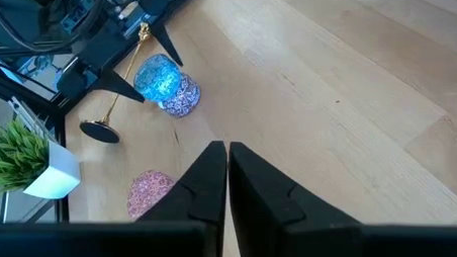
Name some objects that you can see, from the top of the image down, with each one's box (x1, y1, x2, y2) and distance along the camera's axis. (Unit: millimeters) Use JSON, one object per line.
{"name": "gold candlestick", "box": [80, 22, 151, 144], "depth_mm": 517}
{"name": "blue patterned cup", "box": [158, 73, 200, 117], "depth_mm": 457}
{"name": "pink glitter ball", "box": [127, 170, 175, 220], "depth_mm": 388}

